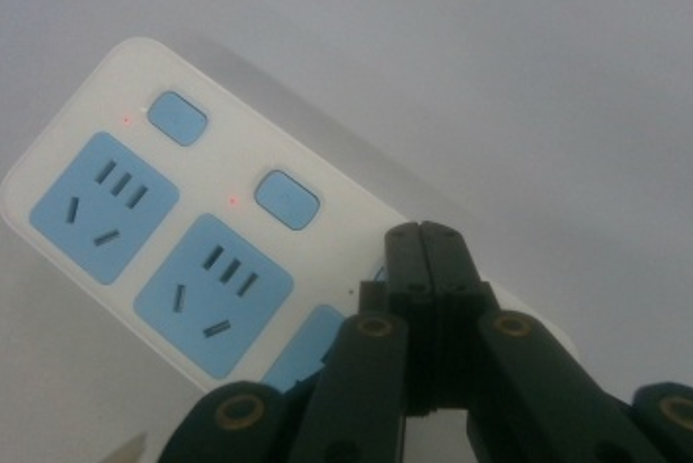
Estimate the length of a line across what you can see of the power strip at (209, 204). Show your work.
Real size: about 6.9 cm
Edges: (126, 322), (269, 122)
Size in pixels = sqrt((269 - 126)^2 + (322 - 122)^2) = 246 px
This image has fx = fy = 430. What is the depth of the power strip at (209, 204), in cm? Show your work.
Distance = focal length * real size / size in pixels = 430 * 6.9 / 246 = 12.1 cm
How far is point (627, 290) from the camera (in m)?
0.140
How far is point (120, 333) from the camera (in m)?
0.147
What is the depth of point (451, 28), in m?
0.155
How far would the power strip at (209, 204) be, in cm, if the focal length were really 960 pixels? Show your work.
Distance = focal length * real size / size in pixels = 960 * 6.9 / 246 = 26.9 cm
